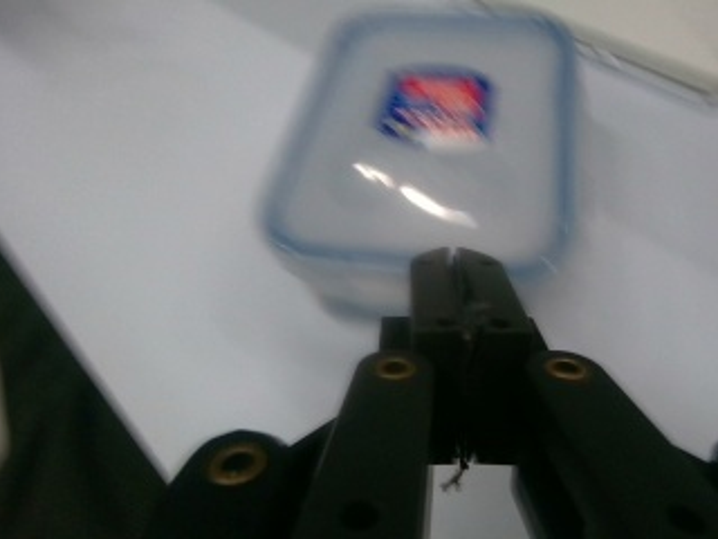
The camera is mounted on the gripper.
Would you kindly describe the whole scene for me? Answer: A black gripper with brass-coloured fittings points towards a translucent plastic container with a blue-edged lid. The container sits on a plain white surface, with a dark area at the lower left and part of a pale object at the upper right. The picture is rather blurry.
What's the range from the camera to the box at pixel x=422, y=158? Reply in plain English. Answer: Its depth is about 5.7 inches.
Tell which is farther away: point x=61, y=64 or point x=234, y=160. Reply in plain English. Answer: Point x=61, y=64.
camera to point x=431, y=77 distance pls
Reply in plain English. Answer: Roughly 6.4 inches from the viewpoint.
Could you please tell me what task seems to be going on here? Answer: The gripper seems to be reaching towards a lidded plastic container, perhaps to pick it up or open it.
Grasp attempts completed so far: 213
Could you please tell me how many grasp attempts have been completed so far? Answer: So far, 213 grasp attempts have been completed.
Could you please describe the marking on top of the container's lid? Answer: There is a blurry label in red, blue and white on the lid.
